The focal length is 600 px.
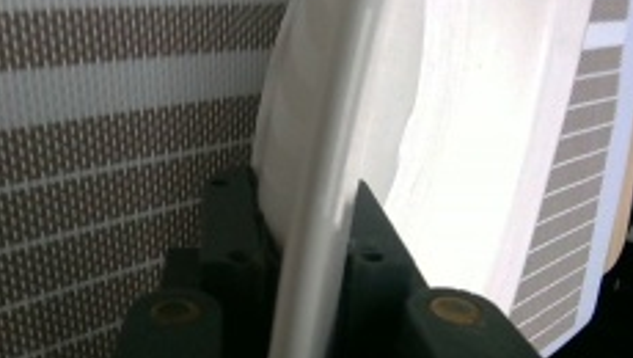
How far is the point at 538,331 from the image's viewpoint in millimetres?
314

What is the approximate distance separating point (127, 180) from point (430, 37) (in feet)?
0.323

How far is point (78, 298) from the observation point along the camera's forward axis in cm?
12.6

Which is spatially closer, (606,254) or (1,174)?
(1,174)

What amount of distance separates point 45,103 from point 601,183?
0.939 feet

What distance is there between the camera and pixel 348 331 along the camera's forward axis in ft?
0.255

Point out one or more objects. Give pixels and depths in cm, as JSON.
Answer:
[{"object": "white plate", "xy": [458, 111], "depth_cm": 19.7}]

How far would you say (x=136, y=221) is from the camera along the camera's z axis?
0.134 m

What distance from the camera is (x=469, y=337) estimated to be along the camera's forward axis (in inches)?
2.74

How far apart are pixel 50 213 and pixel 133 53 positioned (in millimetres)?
39

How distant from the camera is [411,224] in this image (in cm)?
19.7

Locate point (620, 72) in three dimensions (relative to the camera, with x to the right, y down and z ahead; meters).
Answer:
(0.145, -0.051, 0.313)

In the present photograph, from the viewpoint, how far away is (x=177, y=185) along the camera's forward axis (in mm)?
140

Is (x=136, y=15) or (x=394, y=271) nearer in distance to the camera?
(x=394, y=271)

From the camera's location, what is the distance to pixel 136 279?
136mm

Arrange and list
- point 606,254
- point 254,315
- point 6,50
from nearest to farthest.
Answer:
point 254,315, point 6,50, point 606,254

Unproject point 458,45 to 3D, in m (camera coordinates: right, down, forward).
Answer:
(0.042, -0.040, 0.188)
